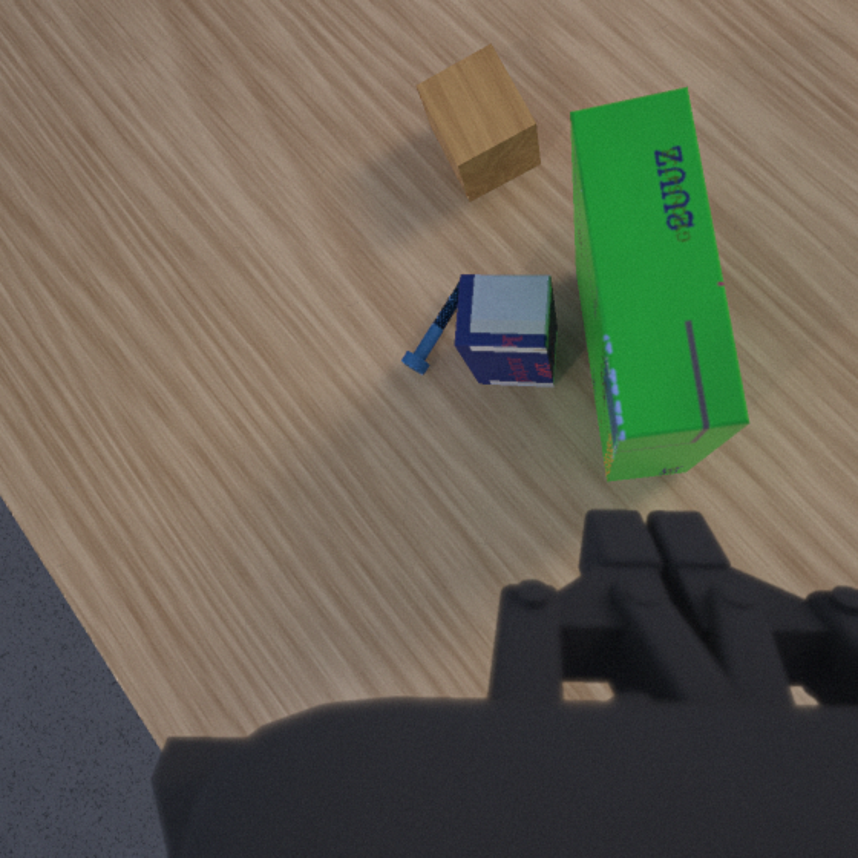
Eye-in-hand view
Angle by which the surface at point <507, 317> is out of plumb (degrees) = 90
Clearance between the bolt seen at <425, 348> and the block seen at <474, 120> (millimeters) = 38
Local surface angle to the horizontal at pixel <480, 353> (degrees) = 89
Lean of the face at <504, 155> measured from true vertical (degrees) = 0
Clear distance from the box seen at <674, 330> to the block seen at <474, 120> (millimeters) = 50
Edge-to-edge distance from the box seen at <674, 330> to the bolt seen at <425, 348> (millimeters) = 44
